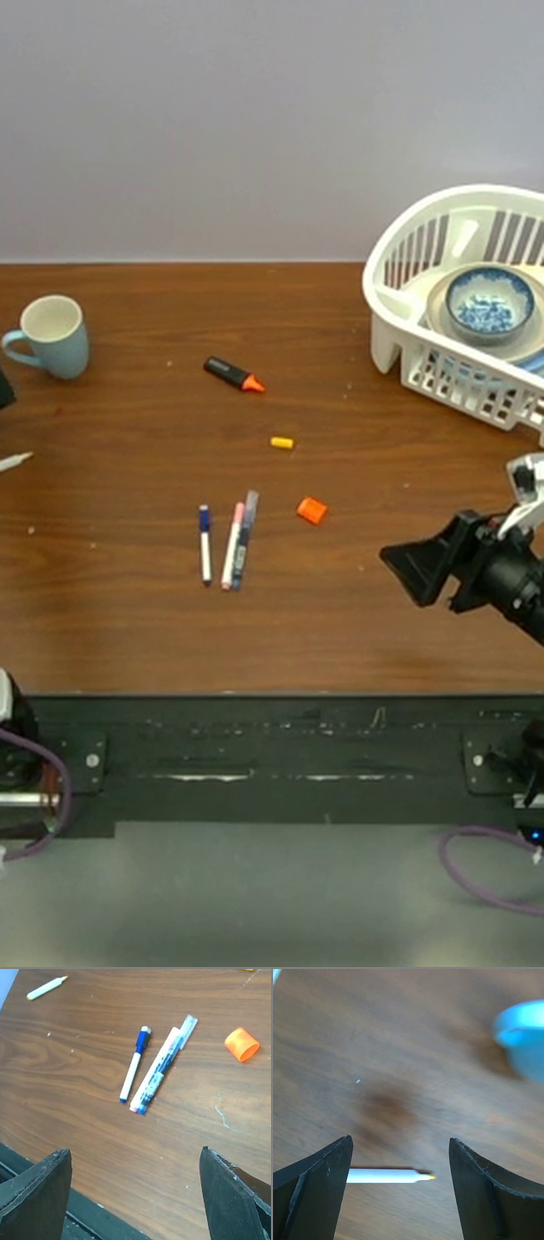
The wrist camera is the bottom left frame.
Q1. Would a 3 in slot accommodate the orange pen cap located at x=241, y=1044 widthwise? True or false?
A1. True.

